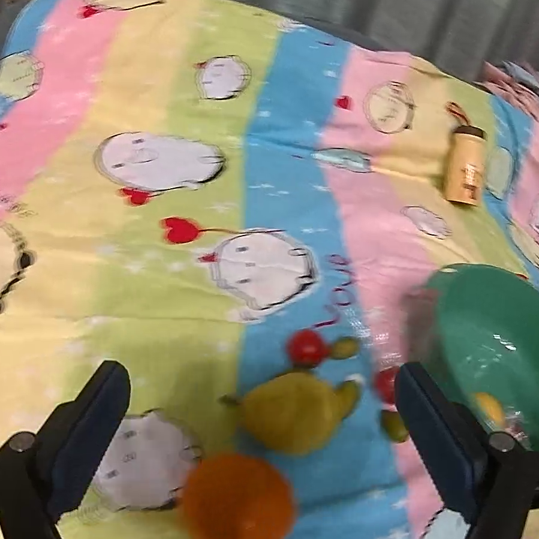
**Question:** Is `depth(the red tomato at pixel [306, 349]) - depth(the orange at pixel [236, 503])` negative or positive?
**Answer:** positive

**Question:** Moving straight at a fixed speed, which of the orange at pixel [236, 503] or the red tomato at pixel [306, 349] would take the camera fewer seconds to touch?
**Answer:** the orange

